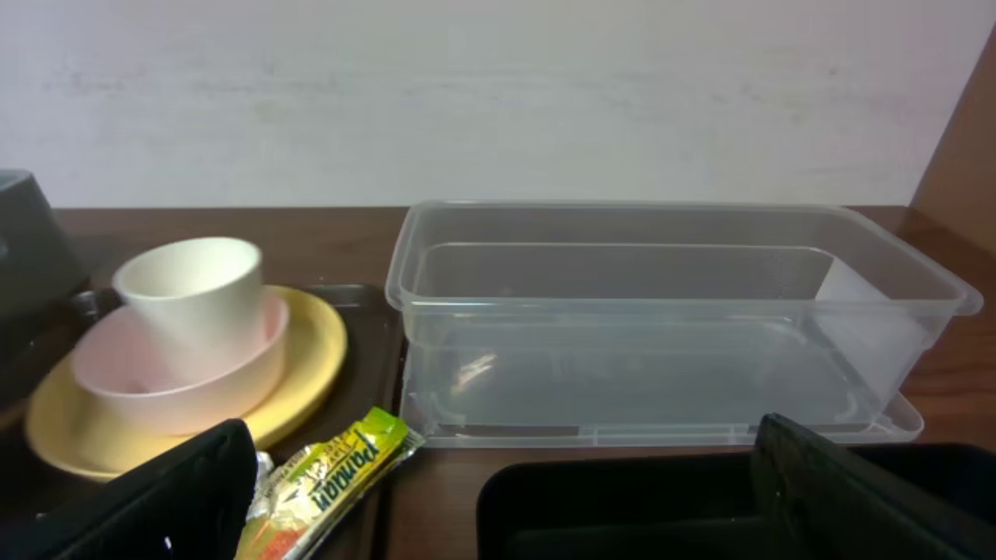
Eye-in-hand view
How far is the white cup from the end effector fingertips? Reply in plain English. Answer: About 261 mm straight-line.
For alignment with the plate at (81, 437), what lateral step should the arm take? Reply in plain English. Answer: Roughly 239 mm to the left for the plate.
Tell me whether the jaws would still fall short of the plate once pushed 300 mm along their axis. Answer: Nope.
